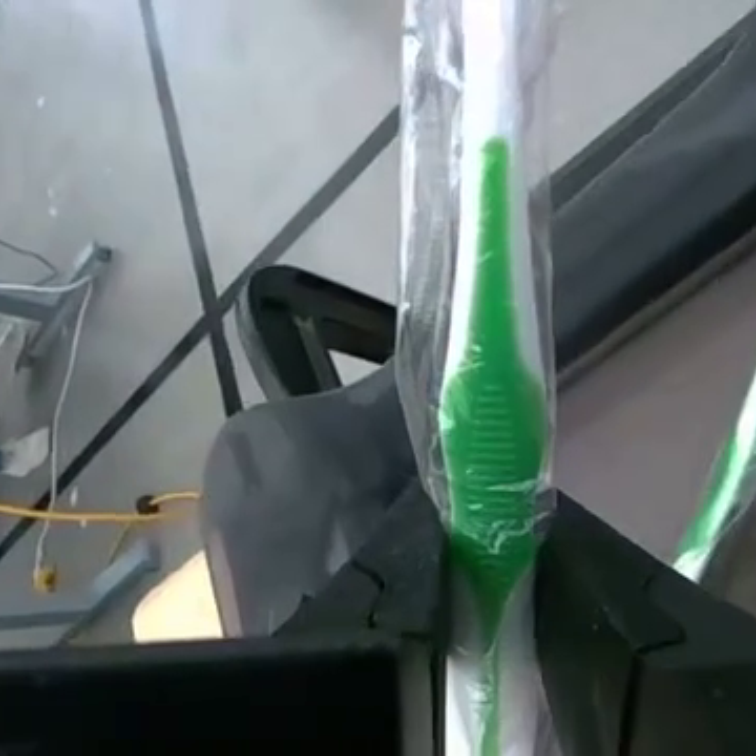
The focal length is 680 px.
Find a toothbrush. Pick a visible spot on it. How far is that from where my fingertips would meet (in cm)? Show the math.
Where the fingertips would meet: at (486, 503), depth ≈ 11.0 cm
Toothbrush: at (494, 423), depth ≈ 8.2 cm
Ahead = object depth - fingertip depth = 8.2 - 11.0 = -2.8 cm
Right of the fingertips ≈ -0.2 cm
Down from the fingertips ≈ -1.4 cm
Distance = √(ahead² + right² + down²) = √((-2.8)² + (-0.2)² + (-1.4)²) = 3.1 cm
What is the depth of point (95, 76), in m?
2.796
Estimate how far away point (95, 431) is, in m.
2.233
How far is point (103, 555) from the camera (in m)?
2.047
